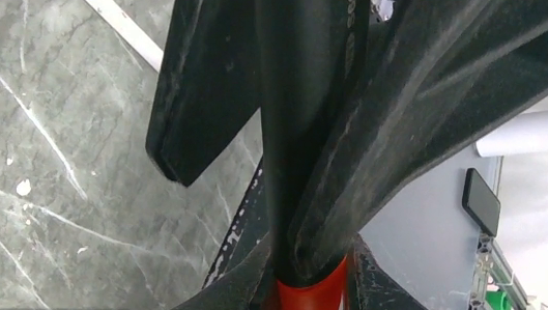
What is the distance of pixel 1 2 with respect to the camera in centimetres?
26.6

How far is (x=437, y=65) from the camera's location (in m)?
0.078

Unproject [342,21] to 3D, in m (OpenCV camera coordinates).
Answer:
(0.010, -0.019, 0.065)

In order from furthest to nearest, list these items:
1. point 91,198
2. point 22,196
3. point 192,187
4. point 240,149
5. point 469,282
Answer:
point 469,282, point 240,149, point 192,187, point 91,198, point 22,196

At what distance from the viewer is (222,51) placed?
0.094m

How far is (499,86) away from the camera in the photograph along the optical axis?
100mm

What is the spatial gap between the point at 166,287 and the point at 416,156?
256 millimetres

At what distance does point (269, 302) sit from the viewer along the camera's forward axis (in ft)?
0.280

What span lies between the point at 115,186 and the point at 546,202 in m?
1.520

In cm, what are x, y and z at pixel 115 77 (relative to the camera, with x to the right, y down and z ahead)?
(-9.9, -4.9, 30.5)

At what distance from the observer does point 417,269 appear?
1.868 ft

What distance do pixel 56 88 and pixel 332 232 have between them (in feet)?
0.784

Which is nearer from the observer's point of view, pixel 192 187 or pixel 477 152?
pixel 192 187

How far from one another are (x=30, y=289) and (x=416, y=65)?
255mm

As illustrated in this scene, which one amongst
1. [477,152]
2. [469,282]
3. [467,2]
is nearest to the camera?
[467,2]

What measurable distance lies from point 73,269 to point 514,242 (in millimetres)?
1800

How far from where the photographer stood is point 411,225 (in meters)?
0.569

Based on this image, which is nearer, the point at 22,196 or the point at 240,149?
the point at 22,196

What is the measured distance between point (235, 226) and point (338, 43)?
303mm

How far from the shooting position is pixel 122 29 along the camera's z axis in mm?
311

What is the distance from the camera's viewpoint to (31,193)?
0.262m

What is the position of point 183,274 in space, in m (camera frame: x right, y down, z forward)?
(-0.063, 0.084, 0.321)
